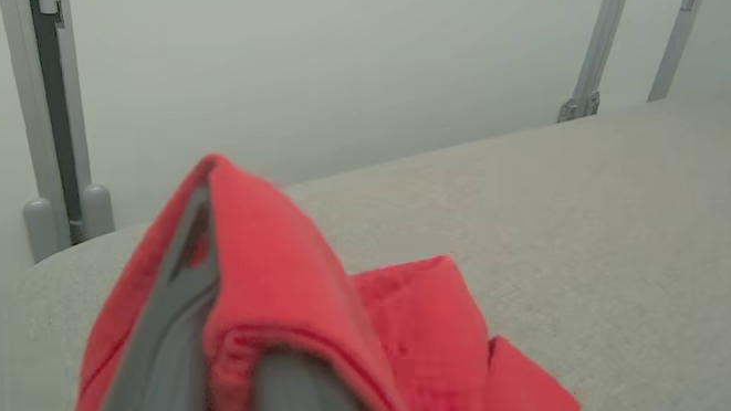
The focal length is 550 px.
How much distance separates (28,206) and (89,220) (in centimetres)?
8.9

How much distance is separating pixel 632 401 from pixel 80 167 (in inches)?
25.38

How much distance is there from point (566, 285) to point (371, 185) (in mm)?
197

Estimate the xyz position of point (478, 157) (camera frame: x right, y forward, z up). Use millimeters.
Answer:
(117, 625, 53)

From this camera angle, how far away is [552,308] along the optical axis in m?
0.409

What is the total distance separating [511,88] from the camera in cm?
116.1

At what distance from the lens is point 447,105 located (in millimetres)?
1067

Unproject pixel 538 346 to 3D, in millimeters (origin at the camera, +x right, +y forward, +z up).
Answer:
(105, 378, -88)

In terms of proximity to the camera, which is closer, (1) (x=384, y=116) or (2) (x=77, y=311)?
(2) (x=77, y=311)

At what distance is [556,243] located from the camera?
47.9 cm

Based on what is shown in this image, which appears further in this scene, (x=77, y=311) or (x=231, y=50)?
(x=231, y=50)

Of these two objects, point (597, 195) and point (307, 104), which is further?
point (307, 104)

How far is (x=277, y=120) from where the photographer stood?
842 mm

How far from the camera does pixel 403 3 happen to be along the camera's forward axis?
874 mm

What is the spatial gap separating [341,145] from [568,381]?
65.3 centimetres

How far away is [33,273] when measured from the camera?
16.41 inches

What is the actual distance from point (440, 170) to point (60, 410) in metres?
0.418

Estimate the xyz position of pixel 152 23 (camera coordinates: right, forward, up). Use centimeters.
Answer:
(-26.8, 63.9, 23.3)

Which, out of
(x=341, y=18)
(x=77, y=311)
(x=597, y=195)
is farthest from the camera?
(x=341, y=18)

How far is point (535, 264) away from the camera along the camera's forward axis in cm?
45.1

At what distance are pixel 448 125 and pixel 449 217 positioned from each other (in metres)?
0.629

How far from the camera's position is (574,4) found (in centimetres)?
113.8

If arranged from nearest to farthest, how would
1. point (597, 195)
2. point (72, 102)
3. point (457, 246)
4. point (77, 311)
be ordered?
1. point (77, 311)
2. point (457, 246)
3. point (597, 195)
4. point (72, 102)
